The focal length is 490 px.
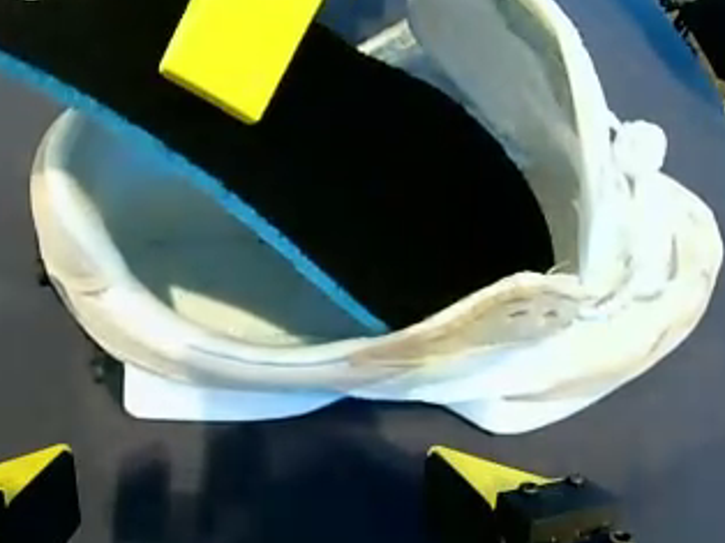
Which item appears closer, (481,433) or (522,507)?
(522,507)

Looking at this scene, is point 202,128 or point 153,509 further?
point 153,509

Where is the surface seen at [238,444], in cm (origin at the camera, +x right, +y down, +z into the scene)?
(-4.7, 7.0, 18.2)

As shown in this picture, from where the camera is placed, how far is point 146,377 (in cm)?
17.9

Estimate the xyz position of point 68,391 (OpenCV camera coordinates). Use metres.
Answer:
(-0.124, 0.053, 0.177)

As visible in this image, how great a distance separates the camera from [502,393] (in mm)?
178

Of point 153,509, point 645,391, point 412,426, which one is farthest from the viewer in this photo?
point 645,391

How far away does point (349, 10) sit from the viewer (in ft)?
0.985

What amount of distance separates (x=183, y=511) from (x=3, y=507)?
0.387 feet

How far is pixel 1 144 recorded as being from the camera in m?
0.221

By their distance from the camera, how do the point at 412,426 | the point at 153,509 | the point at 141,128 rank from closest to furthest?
the point at 141,128, the point at 153,509, the point at 412,426

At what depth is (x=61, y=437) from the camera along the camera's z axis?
0.169 metres

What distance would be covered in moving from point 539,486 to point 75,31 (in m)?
0.121

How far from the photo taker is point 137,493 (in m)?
0.167

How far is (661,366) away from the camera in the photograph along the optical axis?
0.743 ft

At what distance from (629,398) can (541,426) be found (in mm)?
57

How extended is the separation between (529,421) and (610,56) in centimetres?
29.9

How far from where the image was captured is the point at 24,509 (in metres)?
0.069

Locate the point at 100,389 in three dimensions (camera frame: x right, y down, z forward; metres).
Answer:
(-0.109, 0.051, 0.180)

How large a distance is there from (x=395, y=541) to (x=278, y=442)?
6.4cm

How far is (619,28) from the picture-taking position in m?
0.353

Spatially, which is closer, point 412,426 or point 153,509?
point 153,509

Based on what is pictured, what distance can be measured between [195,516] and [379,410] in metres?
0.086
